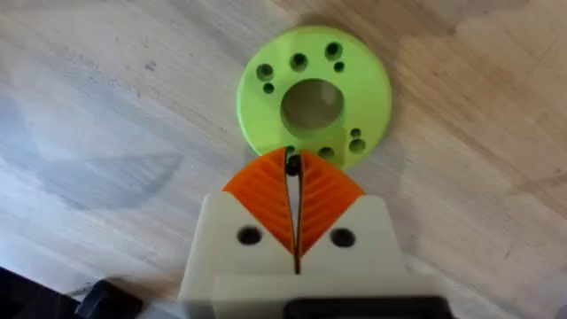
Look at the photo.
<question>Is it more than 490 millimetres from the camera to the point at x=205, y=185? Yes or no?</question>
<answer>No.</answer>
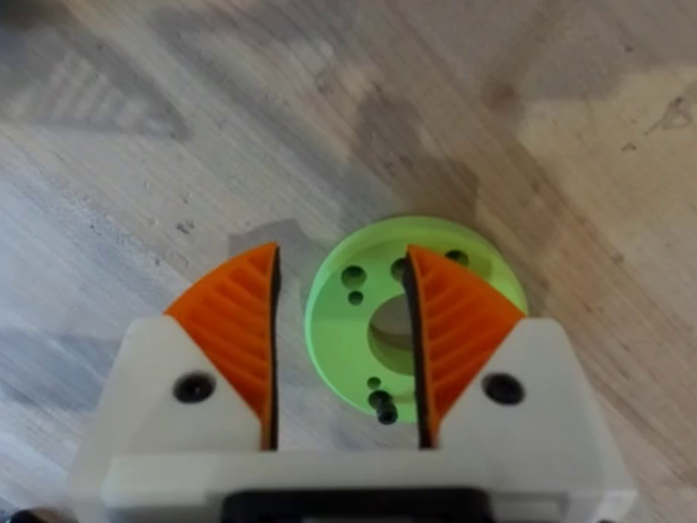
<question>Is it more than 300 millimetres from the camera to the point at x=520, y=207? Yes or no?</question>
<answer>No.</answer>
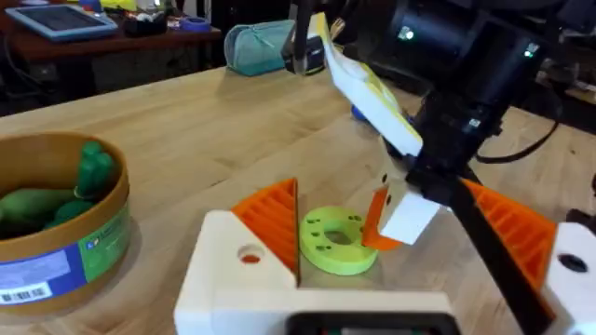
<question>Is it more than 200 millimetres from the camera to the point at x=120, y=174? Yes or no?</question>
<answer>Yes.</answer>
